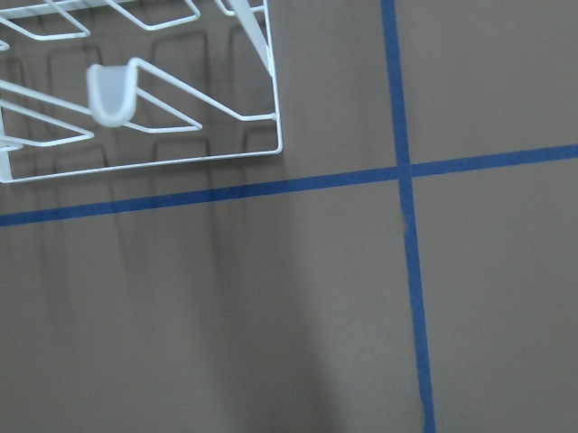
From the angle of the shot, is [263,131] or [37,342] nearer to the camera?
[263,131]

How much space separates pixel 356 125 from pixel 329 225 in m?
0.08

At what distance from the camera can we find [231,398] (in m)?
0.34

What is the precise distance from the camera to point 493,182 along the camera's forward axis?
31.1 centimetres

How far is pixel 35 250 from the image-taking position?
34.9 centimetres

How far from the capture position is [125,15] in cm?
31.6

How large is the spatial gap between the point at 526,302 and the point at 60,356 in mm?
383

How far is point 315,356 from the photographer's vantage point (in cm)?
33.6

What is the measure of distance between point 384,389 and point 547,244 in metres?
0.17

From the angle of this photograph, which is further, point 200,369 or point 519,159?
point 200,369

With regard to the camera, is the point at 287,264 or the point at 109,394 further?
the point at 109,394

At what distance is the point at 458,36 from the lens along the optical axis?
0.998ft

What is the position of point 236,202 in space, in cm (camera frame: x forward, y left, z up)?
(33.0, 4.3, 1.0)

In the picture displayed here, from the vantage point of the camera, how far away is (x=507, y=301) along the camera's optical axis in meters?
0.32

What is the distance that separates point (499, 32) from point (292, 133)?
16.6 cm

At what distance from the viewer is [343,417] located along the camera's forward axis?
0.34m

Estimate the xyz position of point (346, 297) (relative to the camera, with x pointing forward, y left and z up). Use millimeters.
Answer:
(330, -44, -65)

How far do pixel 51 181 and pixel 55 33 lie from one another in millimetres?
116

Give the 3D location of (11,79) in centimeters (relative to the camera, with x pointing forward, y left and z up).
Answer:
(33.3, 22.3, 10.9)

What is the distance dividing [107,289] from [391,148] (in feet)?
0.84

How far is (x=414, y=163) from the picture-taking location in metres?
0.32
